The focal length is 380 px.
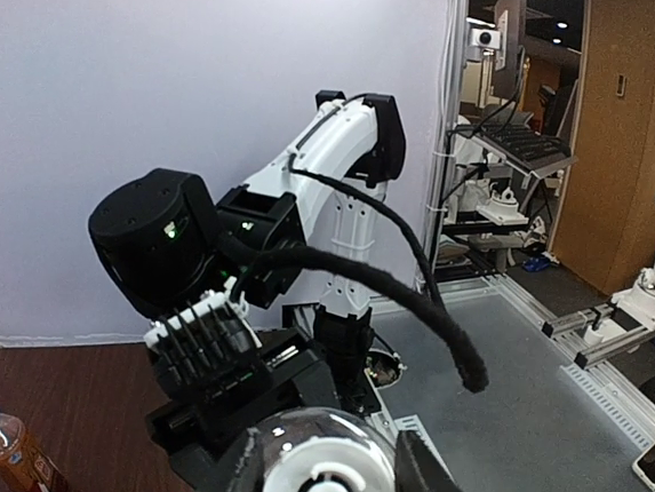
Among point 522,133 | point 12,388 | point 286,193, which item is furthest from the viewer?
point 522,133

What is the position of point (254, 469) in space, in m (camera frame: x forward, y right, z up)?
(0.079, -0.017, -0.053)

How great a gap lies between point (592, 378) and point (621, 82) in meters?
2.349

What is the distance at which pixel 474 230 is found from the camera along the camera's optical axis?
1265 mm

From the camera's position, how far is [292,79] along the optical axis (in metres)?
0.607

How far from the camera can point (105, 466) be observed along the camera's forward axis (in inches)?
16.46

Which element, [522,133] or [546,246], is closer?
[522,133]

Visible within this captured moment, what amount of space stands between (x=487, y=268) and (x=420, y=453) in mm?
1026

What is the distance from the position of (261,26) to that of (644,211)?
8.554ft

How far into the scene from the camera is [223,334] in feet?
0.390

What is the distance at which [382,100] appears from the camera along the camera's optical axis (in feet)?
1.300

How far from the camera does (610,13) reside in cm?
179.6

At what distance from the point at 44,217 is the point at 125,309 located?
0.245m

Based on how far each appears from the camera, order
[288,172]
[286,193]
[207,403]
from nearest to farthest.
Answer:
[207,403], [286,193], [288,172]

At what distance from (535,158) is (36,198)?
3.106ft

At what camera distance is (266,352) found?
0.621 ft

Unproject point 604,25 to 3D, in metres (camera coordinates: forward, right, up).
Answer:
(1.883, 1.913, 1.524)

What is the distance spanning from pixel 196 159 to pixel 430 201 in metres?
0.464

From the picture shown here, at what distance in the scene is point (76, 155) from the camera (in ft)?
1.828

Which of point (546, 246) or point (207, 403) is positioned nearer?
point (207, 403)

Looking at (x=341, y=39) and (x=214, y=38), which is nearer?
(x=214, y=38)

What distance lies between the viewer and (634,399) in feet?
1.730

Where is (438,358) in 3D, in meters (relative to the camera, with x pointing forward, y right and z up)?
(0.673, 0.206, -0.208)
